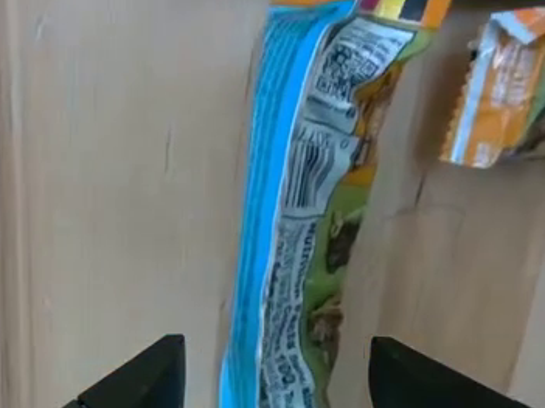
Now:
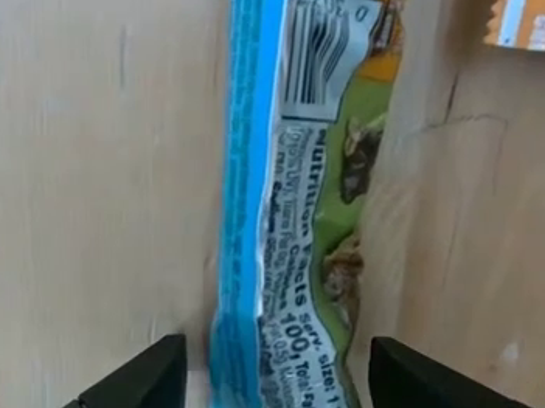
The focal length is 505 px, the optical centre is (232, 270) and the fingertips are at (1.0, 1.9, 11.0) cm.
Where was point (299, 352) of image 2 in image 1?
[288, 384]
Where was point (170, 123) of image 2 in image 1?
[200, 201]
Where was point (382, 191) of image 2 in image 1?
[362, 258]
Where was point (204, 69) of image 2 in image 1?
[230, 160]
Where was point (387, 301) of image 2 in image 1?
[363, 344]
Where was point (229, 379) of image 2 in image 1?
[233, 400]
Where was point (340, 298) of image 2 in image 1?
[323, 343]
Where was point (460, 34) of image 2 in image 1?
[424, 150]
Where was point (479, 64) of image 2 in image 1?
[439, 170]
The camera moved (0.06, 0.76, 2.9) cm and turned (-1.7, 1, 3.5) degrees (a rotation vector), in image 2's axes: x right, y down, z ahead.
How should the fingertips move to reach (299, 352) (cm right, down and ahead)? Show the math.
Same point in image 1: (288, 384)
Lens distortion: small
With the camera's turn undone = (288, 384) rotated by (1.7, -1, -3.5) degrees = (285, 365)
Disparity in x = 285 - 299 = -14 px
Pixels from centre = 285 - 232 = 53 px
Depth = (focal length * move right - pixels from centre * move ahead) / disparity = (505 * 0.06 - 53 * 2.9) / (-14) = (30.3 - 153.7) / (-14) = -123.4 / (-14) = 8.8 cm
Right of the camera = (x - centre x) * depth / focal length = (299 - 232) * 8.8 / 505 = 1.2 cm
Down from the camera = (y - centre y) * depth / focal length = (352 - 270) * 8.8 / 505 = 1.4 cm
Offset = (right, down, depth) - fingertips = (1.2, 1.4, 8.8) - (1.0, 1.9, 11.0) = (0.2, -0.5, -2.2) cm
Would closing now pinch that exact spot? maybe
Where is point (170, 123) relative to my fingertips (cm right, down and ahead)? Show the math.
Same point in image 1: (200, 201)
Lens distortion: small
With the camera's turn undone = (200, 201) rotated by (1.7, -1, -3.5) degrees = (186, 188)
Disparity in y = 188 - 123 = 65 px
Pixels from centre = 188 - 270 = -82 px
Depth = (focal length * move down - pixels from centre * move ahead) / disparity = (505 * 0.76 - (-82) * 2.9) / 65 = (383.8 - (-237.8)) / 65 = 621.6 / 65 = 9.6 cm
Right of the camera = (x - centre x) * depth / focal length = (170 - 232) * 9.6 / 505 = -1.2 cm
Down from the camera = (y - centre y) * depth / focal length = (123 - 270) * 9.6 / 505 = -2.8 cm
Offset = (right, down, depth) - fingertips = (-1.2, -2.8, 9.6) - (1.0, 1.9, 11.0) = (-2.2, -4.7, -1.4) cm
Would closing now pinch that exact spot? no
